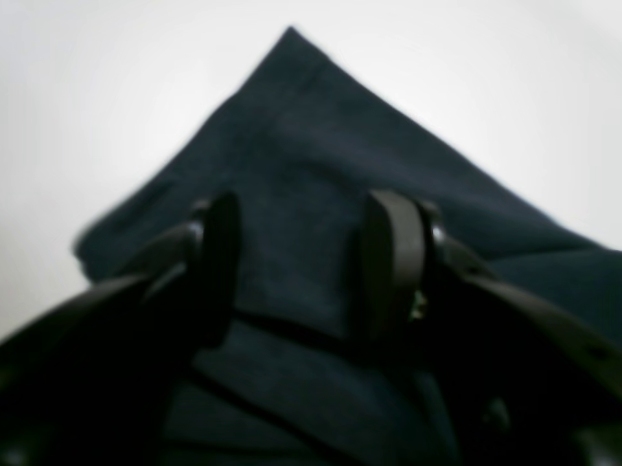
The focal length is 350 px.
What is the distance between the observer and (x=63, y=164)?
0.464ft

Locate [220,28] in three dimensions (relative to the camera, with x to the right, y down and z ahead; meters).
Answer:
(-0.043, -0.097, 0.167)

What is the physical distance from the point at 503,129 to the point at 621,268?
6.6 centimetres

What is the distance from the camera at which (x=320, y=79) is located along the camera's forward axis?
157mm

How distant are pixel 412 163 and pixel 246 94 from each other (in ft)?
0.251

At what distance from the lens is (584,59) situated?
15.6cm

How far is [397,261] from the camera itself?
0.285ft

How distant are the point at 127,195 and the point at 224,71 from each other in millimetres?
70

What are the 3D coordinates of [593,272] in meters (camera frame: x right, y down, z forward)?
(0.100, 0.014, 0.125)

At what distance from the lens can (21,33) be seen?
0.170 meters

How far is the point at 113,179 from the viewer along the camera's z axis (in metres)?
0.139

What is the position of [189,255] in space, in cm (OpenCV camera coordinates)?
(-3.0, 0.5, 8.5)

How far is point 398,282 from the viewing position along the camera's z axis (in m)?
0.087

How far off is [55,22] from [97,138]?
0.263 ft

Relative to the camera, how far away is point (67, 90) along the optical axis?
156 millimetres

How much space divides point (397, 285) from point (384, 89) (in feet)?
0.329

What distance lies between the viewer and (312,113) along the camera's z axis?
0.497ft

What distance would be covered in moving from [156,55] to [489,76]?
14.9 centimetres
